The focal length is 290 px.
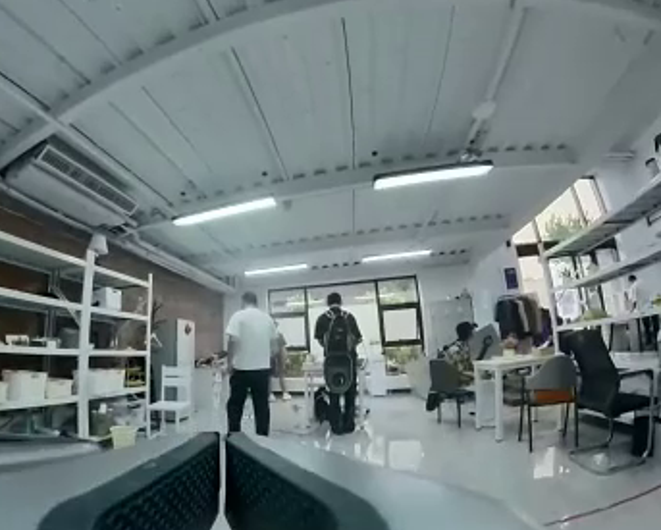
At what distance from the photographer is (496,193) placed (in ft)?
13.564

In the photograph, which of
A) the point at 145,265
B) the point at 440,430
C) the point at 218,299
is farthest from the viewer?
the point at 218,299

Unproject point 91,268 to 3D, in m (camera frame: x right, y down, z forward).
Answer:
(-2.165, -0.009, 2.127)

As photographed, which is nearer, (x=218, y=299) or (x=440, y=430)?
(x=440, y=430)

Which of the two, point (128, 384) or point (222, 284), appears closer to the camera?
point (128, 384)

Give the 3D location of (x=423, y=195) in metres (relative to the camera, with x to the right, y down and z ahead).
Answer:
(1.252, -0.920, 4.092)

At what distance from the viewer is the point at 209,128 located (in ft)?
7.625

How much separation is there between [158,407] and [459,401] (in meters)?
3.606

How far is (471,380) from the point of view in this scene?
3.389m

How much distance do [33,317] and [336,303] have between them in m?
3.269

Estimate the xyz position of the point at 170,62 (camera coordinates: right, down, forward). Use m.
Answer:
(-0.863, -1.266, 1.436)

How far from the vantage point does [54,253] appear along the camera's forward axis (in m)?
1.780

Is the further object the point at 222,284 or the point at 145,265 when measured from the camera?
the point at 222,284

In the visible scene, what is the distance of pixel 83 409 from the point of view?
1.736 meters

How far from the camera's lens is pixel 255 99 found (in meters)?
2.158

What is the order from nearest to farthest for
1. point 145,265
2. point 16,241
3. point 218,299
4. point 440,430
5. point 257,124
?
1. point 16,241
2. point 257,124
3. point 440,430
4. point 145,265
5. point 218,299

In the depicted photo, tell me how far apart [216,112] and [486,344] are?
5.455 meters

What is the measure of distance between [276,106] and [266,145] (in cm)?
48.4

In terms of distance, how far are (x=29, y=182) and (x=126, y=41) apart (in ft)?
5.439

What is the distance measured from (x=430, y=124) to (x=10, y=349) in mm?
3966

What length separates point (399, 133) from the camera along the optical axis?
283.4 centimetres

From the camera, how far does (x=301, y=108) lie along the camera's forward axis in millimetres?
2360

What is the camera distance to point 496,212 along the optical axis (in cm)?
475.3
